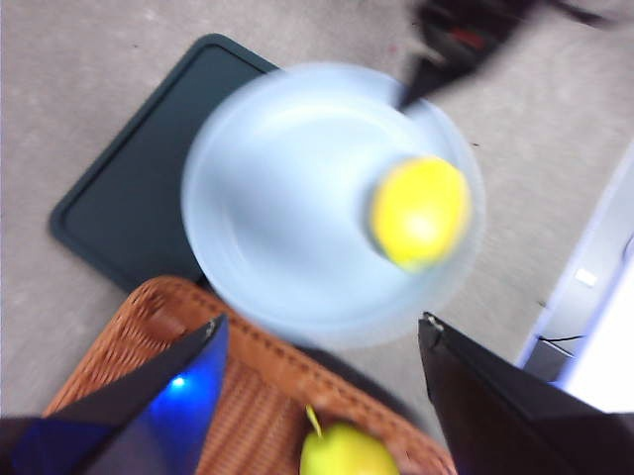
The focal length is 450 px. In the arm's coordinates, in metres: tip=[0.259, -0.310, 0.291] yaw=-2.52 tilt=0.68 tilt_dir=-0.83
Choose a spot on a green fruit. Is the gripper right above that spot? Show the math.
Green fruit: at (338, 450)
Spot straight below the gripper: (357, 367)
Offset right in the image ≈ -0.013 m
Offset up in the image ≈ -0.059 m
Image right, in the arm's axes = (cos(yaw), sin(yaw)) = (cos(-2.52), sin(-2.52)) = (-0.813, -0.582)
Image up, in the arm's axes = (-sin(yaw), cos(yaw)) = (0.582, -0.813)
Move = offset right × image right + offset up × image up = -0.013 × (-0.813, -0.582) + (-0.059) × (0.582, -0.813) = (-0.024, 0.056) m
New position = tip + move = (0.259, -0.310) + (-0.024, 0.056) = (0.235, -0.254) m
Length of the move = √((-0.024)² + 0.056²) = 0.061 m
Lined up (within 0.02 m)? 0.061 ≥ 0.02, so no
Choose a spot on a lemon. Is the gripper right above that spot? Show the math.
Lemon: at (421, 203)
Spot straight below the gripper: (357, 367)
Offset right in the image ≈ 0.047 m
Offset up in the image ≈ 0.090 m
Image right, in the arm's axes = (cos(yaw), sin(yaw)) = (cos(-2.52), sin(-2.52)) = (-0.813, -0.582)
Image up, in the arm's axes = (-sin(yaw), cos(yaw)) = (0.582, -0.813)
Move = offset right × image right + offset up × image up = 0.047 × (-0.813, -0.582) + 0.090 × (0.582, -0.813) = (0.014, -0.101) m
New position = tip + move = (0.259, -0.310) + (0.014, -0.101) = (0.273, -0.411) m
Length of the move = √(0.014² + (-0.101)²) = 0.102 m
Lined up (within 0.02 m)? 0.102 ≥ 0.02, so no
